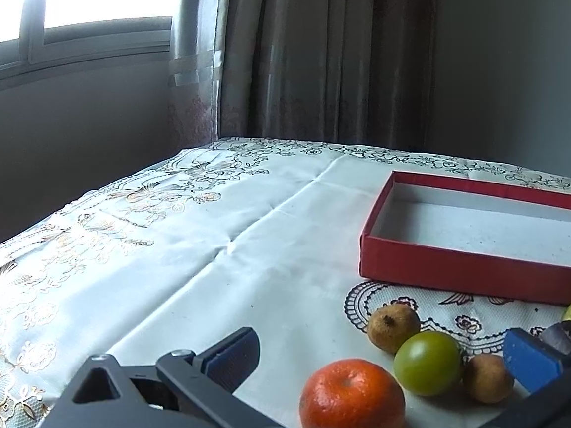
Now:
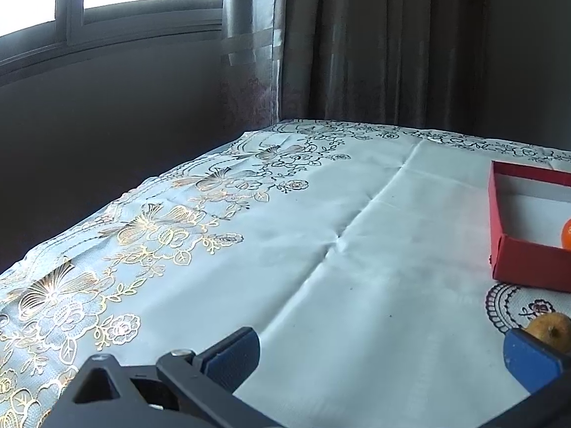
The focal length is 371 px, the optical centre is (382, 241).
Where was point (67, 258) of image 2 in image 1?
[12, 258]
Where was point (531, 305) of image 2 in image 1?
[393, 301]
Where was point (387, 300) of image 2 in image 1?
[254, 294]
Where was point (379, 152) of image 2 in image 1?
[297, 167]
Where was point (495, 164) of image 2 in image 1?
[395, 173]
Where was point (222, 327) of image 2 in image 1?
[118, 312]
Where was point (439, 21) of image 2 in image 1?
[384, 40]
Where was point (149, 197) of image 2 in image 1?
[86, 208]
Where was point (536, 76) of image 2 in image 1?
[480, 92]
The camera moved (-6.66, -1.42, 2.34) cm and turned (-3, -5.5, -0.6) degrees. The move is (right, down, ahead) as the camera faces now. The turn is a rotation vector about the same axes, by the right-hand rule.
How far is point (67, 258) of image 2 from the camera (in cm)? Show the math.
Same point in image 1: (12, 258)
Lens distortion: too large to triangulate
Depth by eye ≈ 23.3 cm
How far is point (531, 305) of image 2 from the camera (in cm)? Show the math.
Same point in image 1: (393, 301)
Lens distortion: too large to triangulate
Depth by eye ≈ 23.0 cm
